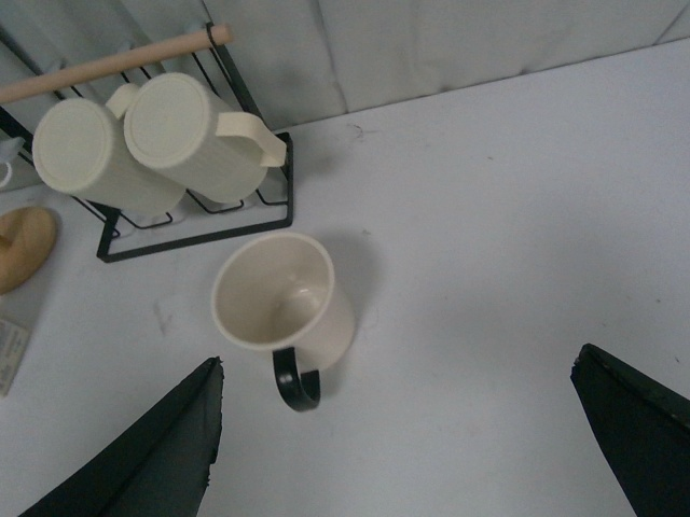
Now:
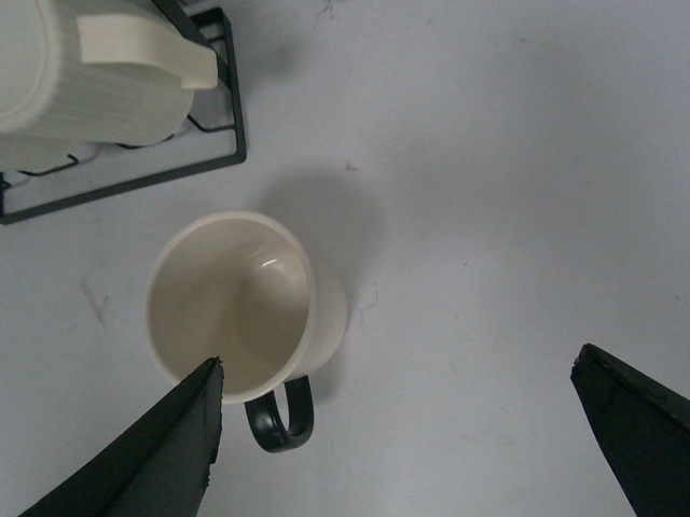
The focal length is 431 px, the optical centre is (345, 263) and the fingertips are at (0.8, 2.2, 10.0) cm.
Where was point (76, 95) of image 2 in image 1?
[206, 152]
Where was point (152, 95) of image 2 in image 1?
[243, 164]
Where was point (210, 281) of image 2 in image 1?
[258, 293]
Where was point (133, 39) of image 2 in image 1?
[246, 123]
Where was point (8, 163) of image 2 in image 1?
[136, 207]
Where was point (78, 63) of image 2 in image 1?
[213, 135]
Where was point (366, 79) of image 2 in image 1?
[382, 178]
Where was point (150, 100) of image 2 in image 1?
[241, 167]
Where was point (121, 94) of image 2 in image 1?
[227, 158]
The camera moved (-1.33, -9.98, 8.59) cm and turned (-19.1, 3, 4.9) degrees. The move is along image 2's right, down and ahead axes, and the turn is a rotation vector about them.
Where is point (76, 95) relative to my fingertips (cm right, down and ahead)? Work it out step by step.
In image 1: (206, 152)
Lens distortion: small
Without the rotation = (206, 152) rotated by (19.1, -3, -4.9) degrees = (139, -10)
Shift in y = -10 - 95 = -105 px
Pixels from centre = -10 - 263 = -273 px
Depth = (focal length * move down - pixels from centre * move ahead) / shift = (431 * (-9.98) - (-273) * 8.59) / (-105) = (-4301.38 - (-2345.07)) / (-105) = -1956.31 / (-105) = 18.6 cm
Right of the camera: about -11.8 cm
Down from the camera: about -7.4 cm
Offset = (right, down, depth) - fingertips = (-11.8, -7.4, 18.6) - (0.8, 2.2, 10.0) = (-12.6, -9.6, 8.6) cm
If I closed now, would that point be between the fingertips? no
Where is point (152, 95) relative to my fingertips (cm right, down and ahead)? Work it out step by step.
In image 1: (243, 164)
Lens distortion: small
Without the rotation = (243, 164) rotated by (19.1, -3, -4.9) degrees = (185, 3)
Shift in y = 3 - 95 = -92 px
Pixels from centre = 3 - 263 = -260 px
Depth = (focal length * move down - pixels from centre * move ahead) / shift = (431 * (-9.98) - (-260) * 8.59) / (-92) = (-4301.38 - (-2233.4)) / (-92) = -2067.98 / (-92) = 22.5 cm
Right of the camera: about -10.2 cm
Down from the camera: about -8.9 cm
Offset = (right, down, depth) - fingertips = (-10.2, -8.9, 22.5) - (0.8, 2.2, 10.0) = (-11.0, -11.1, 12.5) cm
If I closed now, would that point be between the fingertips? no
